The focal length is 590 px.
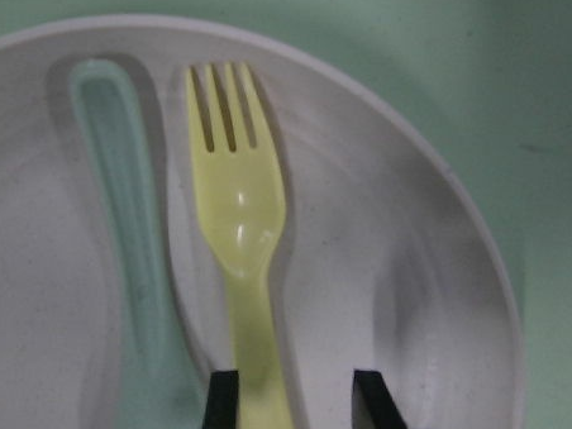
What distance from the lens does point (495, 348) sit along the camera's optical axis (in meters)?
0.165

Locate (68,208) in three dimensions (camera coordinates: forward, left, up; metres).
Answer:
(0.166, 0.062, 0.002)

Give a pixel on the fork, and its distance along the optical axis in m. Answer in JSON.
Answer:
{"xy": [238, 208], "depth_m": 0.160}

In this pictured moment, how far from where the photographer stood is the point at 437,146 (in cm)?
17.5

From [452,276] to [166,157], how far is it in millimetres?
87

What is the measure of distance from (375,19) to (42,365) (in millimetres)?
140

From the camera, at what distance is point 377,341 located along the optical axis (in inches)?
7.13

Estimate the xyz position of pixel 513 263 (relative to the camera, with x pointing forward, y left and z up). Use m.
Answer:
(0.183, -0.069, -0.015)

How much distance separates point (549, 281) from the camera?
7.30 inches

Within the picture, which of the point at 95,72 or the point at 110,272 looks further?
the point at 110,272

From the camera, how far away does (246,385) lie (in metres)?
0.171

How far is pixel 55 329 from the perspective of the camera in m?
0.172

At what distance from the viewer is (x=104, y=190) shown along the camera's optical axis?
0.162 metres

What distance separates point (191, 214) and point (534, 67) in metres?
0.108

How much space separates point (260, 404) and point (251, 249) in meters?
0.047

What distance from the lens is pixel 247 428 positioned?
6.80 inches

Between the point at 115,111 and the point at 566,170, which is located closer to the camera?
the point at 115,111
